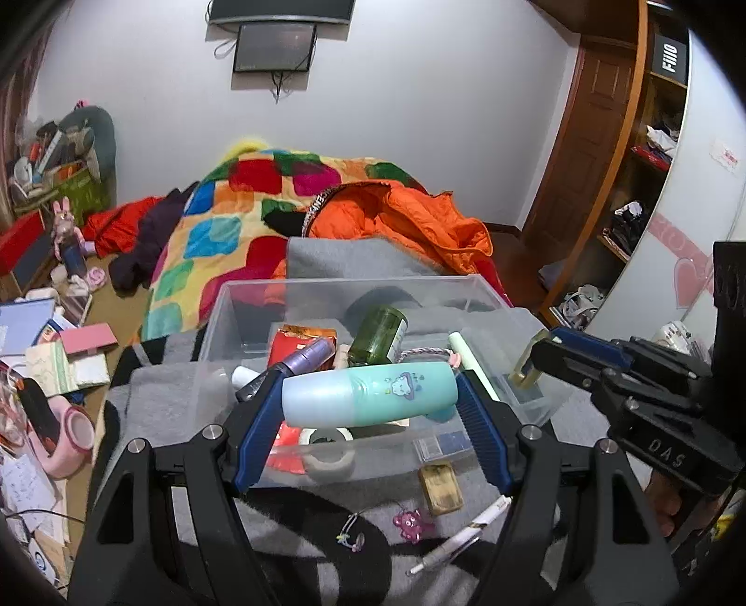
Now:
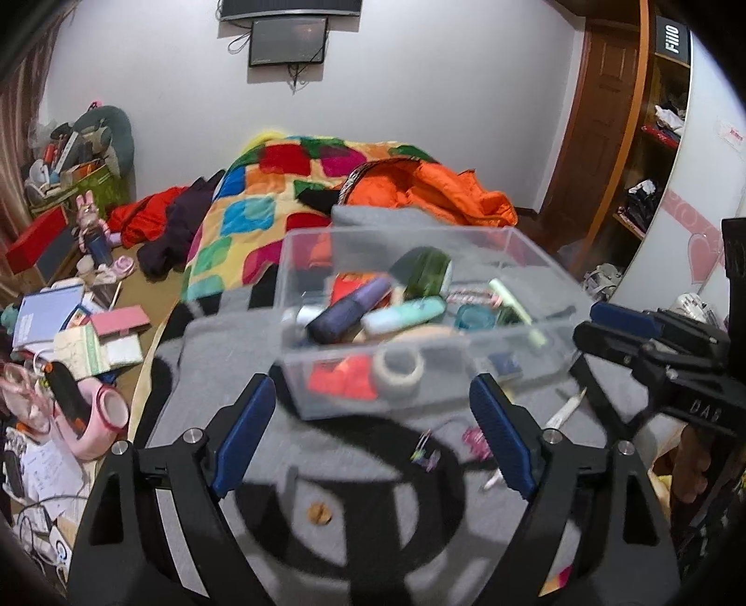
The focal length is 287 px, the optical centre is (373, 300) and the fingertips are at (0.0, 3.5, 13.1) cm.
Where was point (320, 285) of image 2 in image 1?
[265, 333]
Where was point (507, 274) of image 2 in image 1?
[471, 323]
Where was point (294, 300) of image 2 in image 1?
[234, 352]
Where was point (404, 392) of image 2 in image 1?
[332, 474]
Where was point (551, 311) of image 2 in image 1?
[514, 366]
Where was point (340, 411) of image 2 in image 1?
[269, 482]
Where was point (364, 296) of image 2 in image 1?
[300, 363]
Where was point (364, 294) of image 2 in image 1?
[300, 362]
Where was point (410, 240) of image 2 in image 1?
[367, 283]
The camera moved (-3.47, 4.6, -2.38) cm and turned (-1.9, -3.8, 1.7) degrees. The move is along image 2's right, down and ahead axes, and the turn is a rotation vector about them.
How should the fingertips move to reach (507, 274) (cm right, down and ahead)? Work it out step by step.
Match in image 1: (471, 323)
Lens distortion: too large to triangulate
Depth ≈ 32.5 cm
Right of the camera ≈ 16.6 cm
Down from the camera ≈ -3.3 cm
From the fingertips = (right, down, depth) − fingertips = (16.6, -3.3, 32.5) − (0.0, 3.5, 13.1) = (16.6, -6.8, 19.4) cm
Is that point where the fingertips would close? no
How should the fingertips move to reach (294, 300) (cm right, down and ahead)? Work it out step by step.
Match in image 1: (234, 352)
Lens distortion: too large to triangulate
Depth ≈ 24.5 cm
Right of the camera ≈ -6.9 cm
Down from the camera ≈ 0.0 cm
From the fingertips = (right, down, depth) − fingertips = (-6.9, 0.0, 24.5) − (0.0, 3.5, 13.1) = (-6.9, -3.5, 11.4) cm
Is that point where the fingertips would close? no
